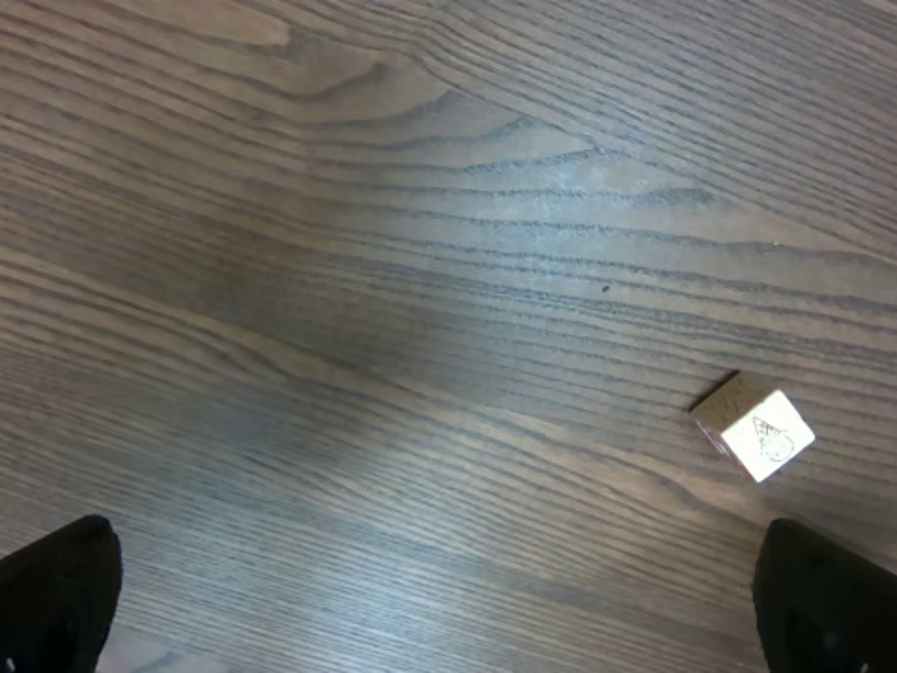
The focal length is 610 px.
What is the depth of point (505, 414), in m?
0.273
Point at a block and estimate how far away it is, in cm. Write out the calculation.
Pixel: (752, 423)
Edge pixels: (721, 450), (786, 397)
Apparent size = √((786 − 721)² + (450 − 397)²) = 84 px
Actual size ≈ 3.4 cm
Distance = focal length × actual size ÷ apparent size = 610 × 3.4 ÷ 84 = 24.7 cm
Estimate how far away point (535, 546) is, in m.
0.286
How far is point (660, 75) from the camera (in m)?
0.250
